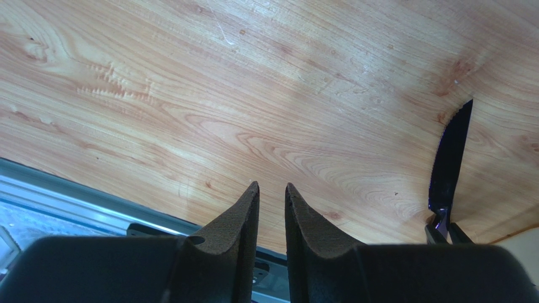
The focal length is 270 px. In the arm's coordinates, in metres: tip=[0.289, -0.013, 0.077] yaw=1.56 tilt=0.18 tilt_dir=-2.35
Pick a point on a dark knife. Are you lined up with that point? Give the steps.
Dark knife: pixel (449, 158)
Where the gripper would land: (285, 114)
Offset right in the picture ≈ 0.126 m
Offset up in the picture ≈ -0.027 m
Picture right, in the arm's axes = (cos(yaw), sin(yaw)) = (cos(1.56), sin(1.56)) = (0.011, 1.000)
Picture up, in the arm's axes = (-sin(yaw), cos(yaw)) = (-1.000, 0.011)
Move = offset right × picture right + offset up × picture up = 0.126 × (0.011, 1.000) + (-0.027) × (-1.000, 0.011) = (0.028, 0.126) m
Goal = tip + move = (0.289, -0.013) + (0.028, 0.126) = (0.317, 0.113) m
Length of the move = √(0.028² + 0.126²) = 0.129 m
Lined up (within 0.02 m)? 0.129 ≥ 0.02, so no
